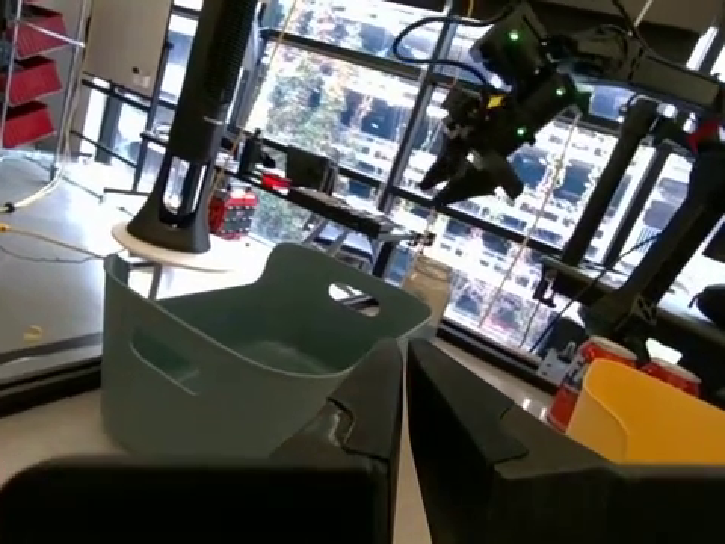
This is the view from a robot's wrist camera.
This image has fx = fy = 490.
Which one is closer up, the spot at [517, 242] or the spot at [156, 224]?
The spot at [156, 224]

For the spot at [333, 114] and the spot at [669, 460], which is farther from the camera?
The spot at [333, 114]

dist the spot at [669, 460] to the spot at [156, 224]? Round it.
Roughly 1.3 meters

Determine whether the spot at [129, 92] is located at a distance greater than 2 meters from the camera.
Yep

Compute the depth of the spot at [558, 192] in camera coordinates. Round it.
Roughly 3.2 meters

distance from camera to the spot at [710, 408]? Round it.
Roughly 0.5 meters

